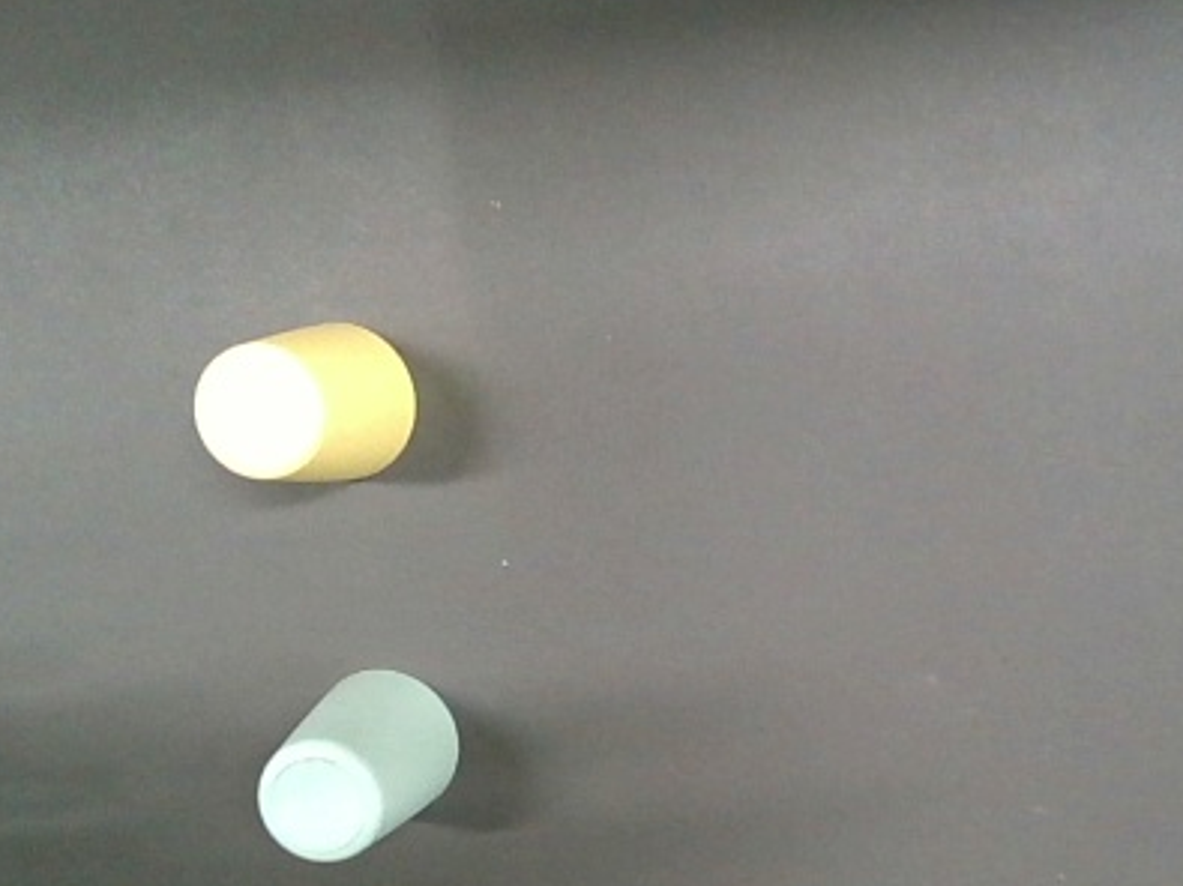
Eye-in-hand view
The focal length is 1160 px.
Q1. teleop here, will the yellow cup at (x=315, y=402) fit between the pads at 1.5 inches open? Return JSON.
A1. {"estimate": false}

